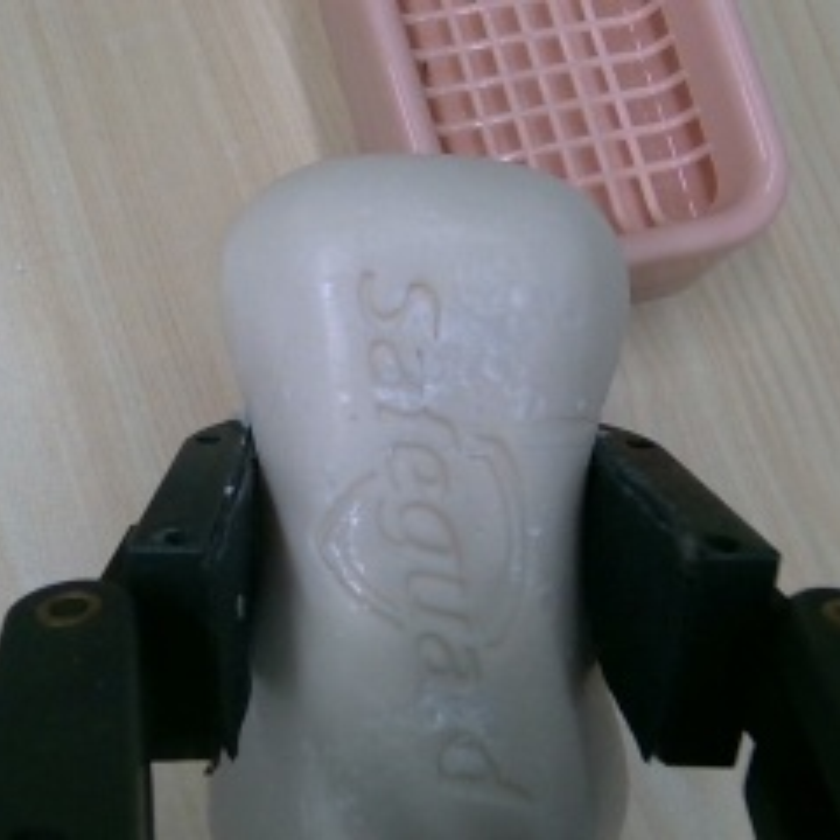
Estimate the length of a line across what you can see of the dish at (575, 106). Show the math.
Physical size ≈ 9.4 cm
Edge pixels: (358, 150), (782, 150)
Size in the image = 782 − 358 = 424 px
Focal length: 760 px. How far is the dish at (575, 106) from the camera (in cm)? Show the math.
Distance = focal length × physical size / size in the image = 760 × 9.4 / 424 = 16.8 cm
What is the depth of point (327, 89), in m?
0.20
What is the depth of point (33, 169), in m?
0.18
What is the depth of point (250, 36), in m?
0.20
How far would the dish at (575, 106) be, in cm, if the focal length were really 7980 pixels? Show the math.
Distance = focal length × physical size / size in the image = 7980 × 9.4 / 424 = 176.9 cm
